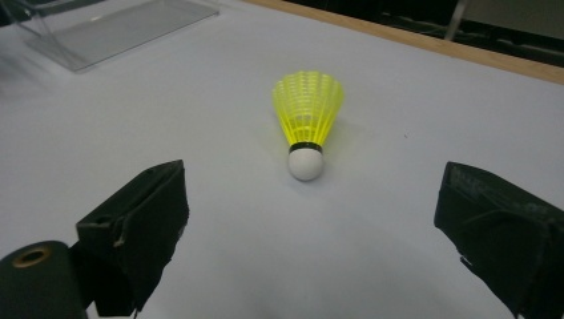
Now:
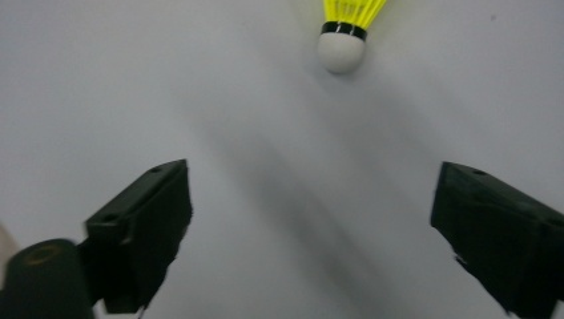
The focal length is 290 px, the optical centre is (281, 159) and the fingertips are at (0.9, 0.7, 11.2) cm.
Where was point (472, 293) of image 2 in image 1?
out of view
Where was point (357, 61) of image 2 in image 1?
[319, 168]
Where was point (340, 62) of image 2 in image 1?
[307, 169]
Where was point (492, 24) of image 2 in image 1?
[407, 141]
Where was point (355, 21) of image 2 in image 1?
[312, 140]
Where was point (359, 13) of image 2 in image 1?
[313, 135]
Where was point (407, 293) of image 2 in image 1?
out of view
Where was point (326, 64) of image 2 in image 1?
[296, 173]
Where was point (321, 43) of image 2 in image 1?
[290, 159]
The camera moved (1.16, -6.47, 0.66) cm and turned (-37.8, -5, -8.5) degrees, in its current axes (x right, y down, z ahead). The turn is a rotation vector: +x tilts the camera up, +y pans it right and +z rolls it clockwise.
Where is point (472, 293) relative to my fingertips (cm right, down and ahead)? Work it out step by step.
In image 1: out of view, so can't triangulate
Depth ≈ 16.8 cm
Right of the camera ≈ 11.2 cm
Down from the camera ≈ 7.9 cm
From the fingertips = (right, down, depth) - fingertips = (11.2, 7.9, 16.8) - (0.9, 0.7, 11.2) = (10.3, 7.2, 5.6) cm
Would the fingertips close on that exact spot? no
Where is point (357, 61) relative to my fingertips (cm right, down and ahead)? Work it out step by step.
In image 1: (319, 168)
Lens distortion: small
Without the rotation = (319, 168) rotated by (37.8, 5, 8.5) degrees = (373, -43)
Parallax in y = -43 - 61 = -104 px
Pixels from centre = -43 - 159 = -202 px
Depth = (focal length * move down - pixels from centre * move ahead) / parallax = (290 * (-6.47) - (-202) * 0.66) / (-104) = (-1876.3 - (-133.32)) / (-104) = -1742.98 / (-104) = 16.8 cm
Right of the camera = (x - centre x) * depth / focal length = (357 - 281) * 16.8 / 290 = 4.4 cm
Down from the camera = (y - centre y) * depth / focal length = (61 - 159) * 16.8 / 290 = -5.7 cm
From the fingertips = (right, down, depth) - fingertips = (4.4, -5.7, 16.8) - (0.9, 0.7, 11.2) = (3.5, -6.4, 5.6) cm
Would the fingertips close on that exact spot? no
